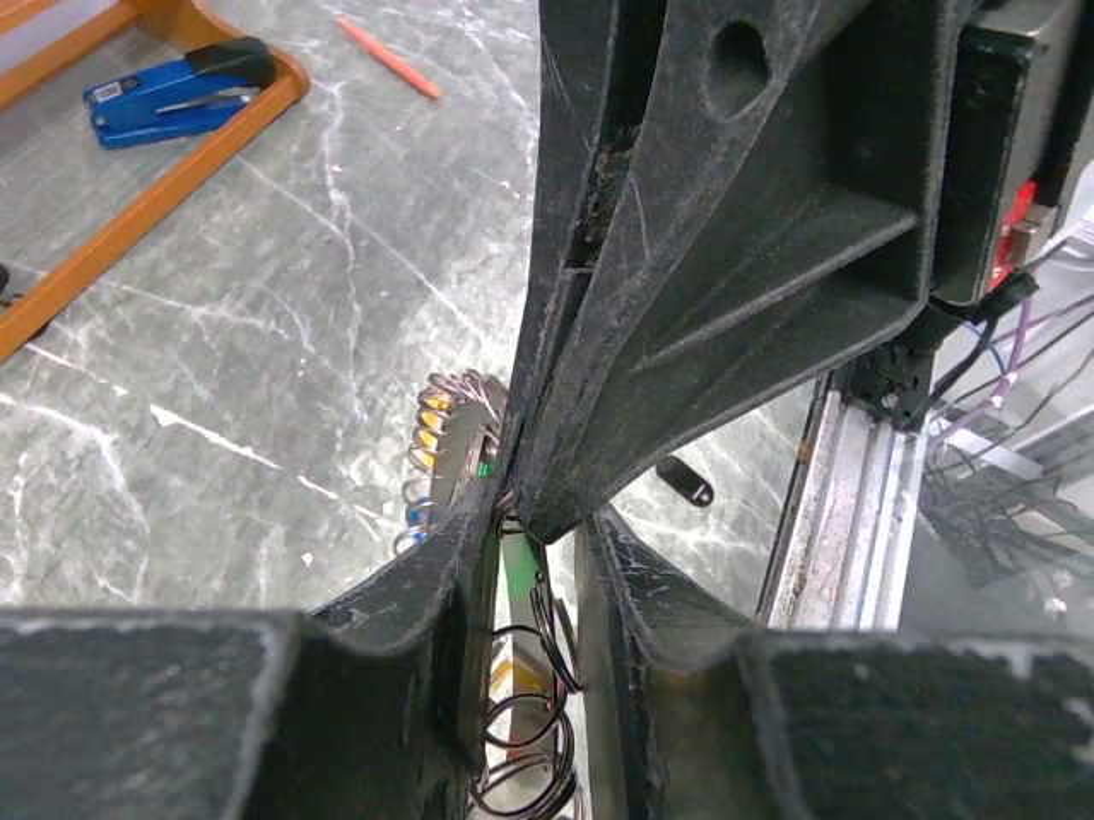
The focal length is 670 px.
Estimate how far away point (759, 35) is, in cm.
7.1
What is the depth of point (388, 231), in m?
0.557
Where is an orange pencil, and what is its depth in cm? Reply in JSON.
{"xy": [378, 50], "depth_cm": 65.7}
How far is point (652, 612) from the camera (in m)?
0.084
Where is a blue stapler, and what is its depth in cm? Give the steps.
Location: (192, 94)
Endpoints: (94, 129), (273, 64)
Span in pixels = √((273 - 94)² + (129 - 64)²) = 190 px
Actual span ≈ 15.2 cm
Depth = focal length · actual span / span in pixels = 670 · 15.2 / 190 = 53.6 cm
